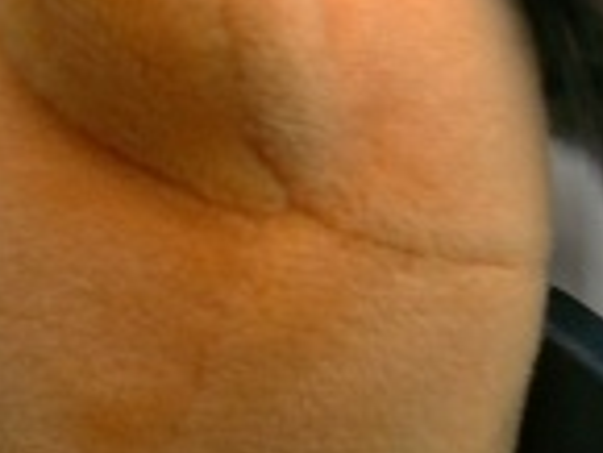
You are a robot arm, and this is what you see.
[INFO] depth reading for the toy at (151, 280): 6.6 centimetres
[INFO] depth reading for the spot at (18, 234): 6.6 centimetres
[INFO] depth reading for the spot at (35, 60): 6.6 centimetres
[INFO] depth reading for the spot at (85, 51): 6.4 centimetres
[INFO] depth reading for the spot at (330, 305): 6.8 centimetres
[INFO] depth reading for the spot at (76, 347): 6.5 centimetres
[INFO] measured depth of the spot at (139, 6): 6.2 centimetres
[INFO] camera range to the spot at (575, 367): 8.4 centimetres
